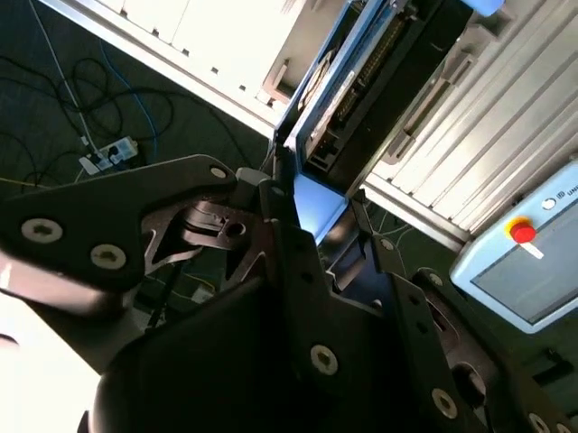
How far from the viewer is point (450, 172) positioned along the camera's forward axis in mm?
501

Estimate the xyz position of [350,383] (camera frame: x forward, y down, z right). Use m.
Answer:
(0.065, 0.031, 0.011)

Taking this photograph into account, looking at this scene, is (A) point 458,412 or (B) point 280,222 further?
(B) point 280,222

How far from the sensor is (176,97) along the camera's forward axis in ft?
4.166

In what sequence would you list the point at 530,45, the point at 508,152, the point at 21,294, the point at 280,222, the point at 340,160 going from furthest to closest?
the point at 508,152 → the point at 530,45 → the point at 340,160 → the point at 280,222 → the point at 21,294

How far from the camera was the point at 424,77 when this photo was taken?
121mm

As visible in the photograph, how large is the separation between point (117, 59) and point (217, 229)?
1351mm

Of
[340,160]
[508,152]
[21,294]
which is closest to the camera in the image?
[21,294]

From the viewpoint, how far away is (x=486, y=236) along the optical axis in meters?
0.511

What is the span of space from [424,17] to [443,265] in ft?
5.516

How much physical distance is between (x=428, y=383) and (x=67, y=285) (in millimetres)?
71

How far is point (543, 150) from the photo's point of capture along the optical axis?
1.582 ft

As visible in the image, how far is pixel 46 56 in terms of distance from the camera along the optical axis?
121.5 cm

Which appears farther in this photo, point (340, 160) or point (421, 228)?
point (421, 228)

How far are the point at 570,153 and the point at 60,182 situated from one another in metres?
1.619

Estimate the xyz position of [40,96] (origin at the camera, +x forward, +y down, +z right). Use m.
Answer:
(1.281, -0.428, -0.897)

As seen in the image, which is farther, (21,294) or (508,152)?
(508,152)

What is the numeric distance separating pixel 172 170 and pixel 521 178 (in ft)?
1.790

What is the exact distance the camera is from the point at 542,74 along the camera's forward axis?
436 mm

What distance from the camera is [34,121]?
4.336 feet

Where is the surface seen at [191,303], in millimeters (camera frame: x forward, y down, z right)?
(1724, 429, -462)

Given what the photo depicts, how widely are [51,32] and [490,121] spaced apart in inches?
53.66

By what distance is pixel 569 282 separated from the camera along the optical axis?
1.781ft
